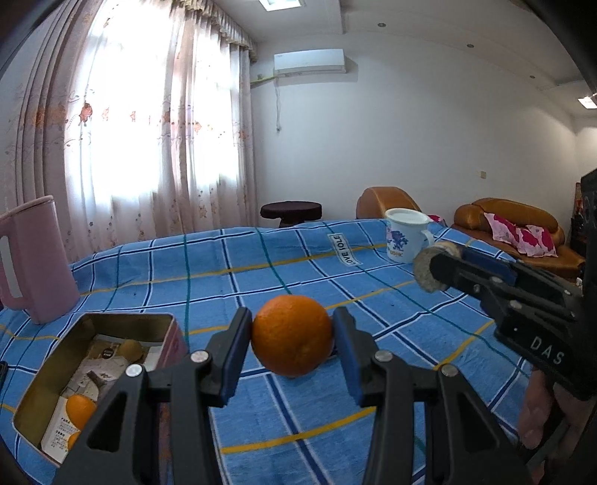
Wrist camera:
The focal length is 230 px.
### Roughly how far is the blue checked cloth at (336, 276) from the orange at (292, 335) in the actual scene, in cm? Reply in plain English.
The blue checked cloth at (336, 276) and the orange at (292, 335) are 29.5 cm apart.

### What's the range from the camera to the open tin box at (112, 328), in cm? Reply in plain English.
In camera coordinates, the open tin box at (112, 328) has a depth of 20.8 cm.

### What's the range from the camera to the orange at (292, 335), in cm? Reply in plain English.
The distance from the camera to the orange at (292, 335) is 10.3 cm.

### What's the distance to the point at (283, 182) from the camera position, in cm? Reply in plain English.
Seen from the camera, the point at (283, 182) lies at a depth of 253.4 cm.

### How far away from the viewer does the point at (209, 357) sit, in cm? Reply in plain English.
The depth of the point at (209, 357) is 7.4 cm.

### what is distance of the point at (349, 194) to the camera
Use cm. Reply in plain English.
The point at (349, 194) is at a depth of 242.2 cm.

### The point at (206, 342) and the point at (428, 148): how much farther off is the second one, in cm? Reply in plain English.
Subtracting the depth of the point at (206, 342) from that of the point at (428, 148) gives 181.1 cm.

